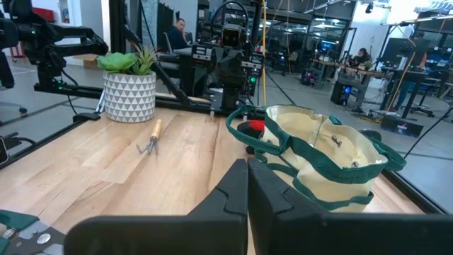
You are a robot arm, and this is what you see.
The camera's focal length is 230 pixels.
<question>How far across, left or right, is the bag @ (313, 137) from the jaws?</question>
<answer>Just about 14.3 cm to the right.</answer>
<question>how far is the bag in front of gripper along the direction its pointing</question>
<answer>I'd say 27.0 cm.</answer>
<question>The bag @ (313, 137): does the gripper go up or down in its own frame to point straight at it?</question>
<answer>The gripper should go down.</answer>
